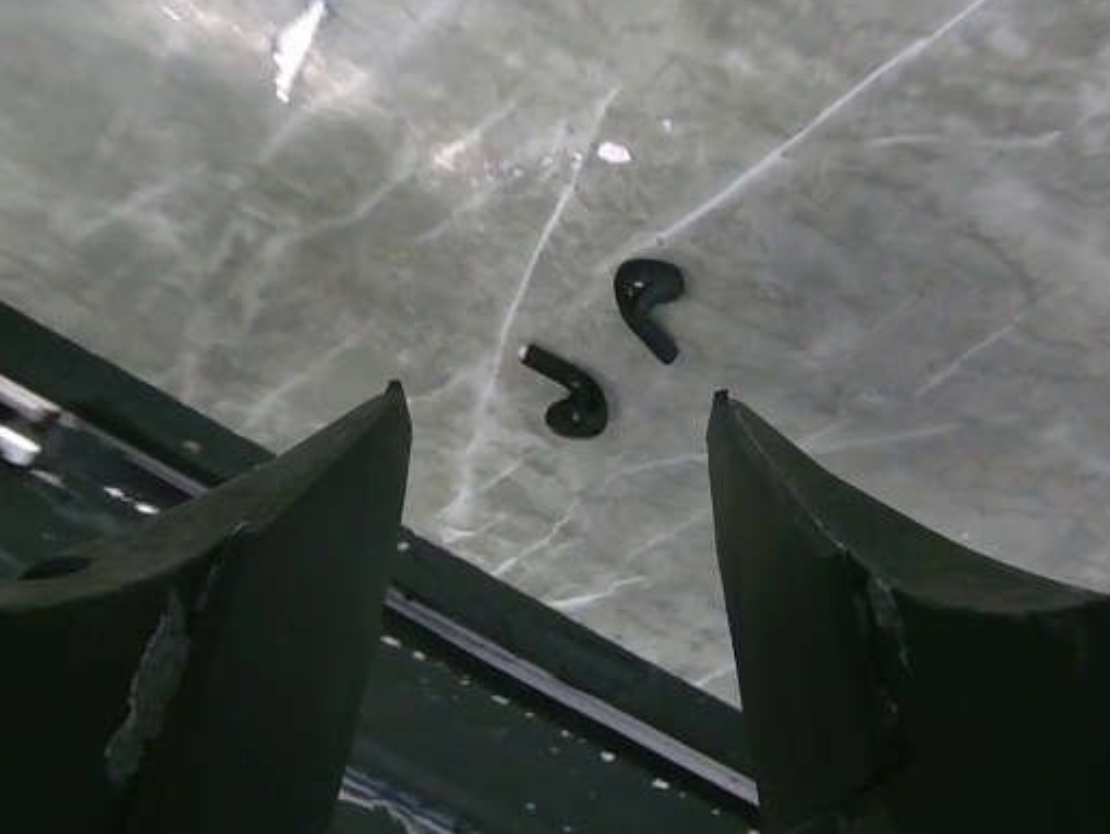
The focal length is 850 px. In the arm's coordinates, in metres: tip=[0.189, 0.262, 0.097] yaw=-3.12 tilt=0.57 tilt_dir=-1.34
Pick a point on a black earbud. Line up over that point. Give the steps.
Black earbud: pixel (581, 413)
Spot straight below the gripper: (611, 283)
Offset right in the image ≈ -0.008 m
Offset up in the image ≈ -0.036 m
Image right, in the arm's axes = (cos(yaw), sin(yaw)) = (cos(-3.12), sin(-3.12)) = (-1.000, -0.022)
Image up, in the arm's axes = (-sin(yaw), cos(yaw)) = (0.022, -1.000)
Move = offset right × image right + offset up × image up = -0.008 × (-1.000, -0.022) + (-0.036) × (0.022, -1.000) = (0.007, 0.036) m
New position = tip + move = (0.189, 0.262) + (0.007, 0.036) = (0.196, 0.298) m
Length of the move = √(0.007² + 0.036²) = 0.037 m
Lined up before the move (within 0.02 m)? 0.037 ≥ 0.02, so no
